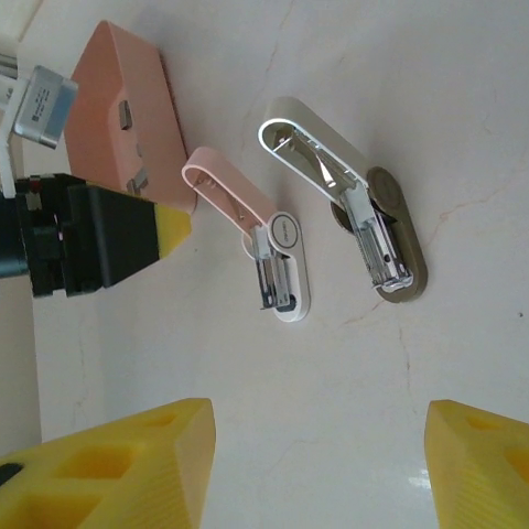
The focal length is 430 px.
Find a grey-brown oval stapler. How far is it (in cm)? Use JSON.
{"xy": [377, 226], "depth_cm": 20.7}
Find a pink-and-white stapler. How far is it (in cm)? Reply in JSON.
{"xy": [280, 266], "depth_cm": 25.9}
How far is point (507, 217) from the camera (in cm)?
18.5
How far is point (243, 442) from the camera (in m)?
0.312
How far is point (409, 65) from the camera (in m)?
0.215
